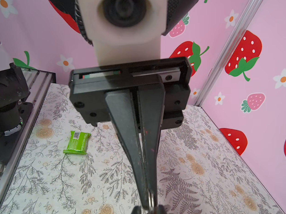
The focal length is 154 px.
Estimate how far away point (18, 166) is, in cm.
32.6
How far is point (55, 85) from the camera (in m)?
0.57
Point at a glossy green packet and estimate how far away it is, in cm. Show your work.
Pixel: (76, 142)
Edges: (74, 153), (79, 131)
Size in pixels = sqrt((79 - 74)^2 + (153 - 131)^2) = 23 px
Real size: about 6.2 cm
Distance from the camera = focal length * real size / size in pixels = 154 * 6.2 / 23 = 41.5 cm
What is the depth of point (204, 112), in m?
0.81
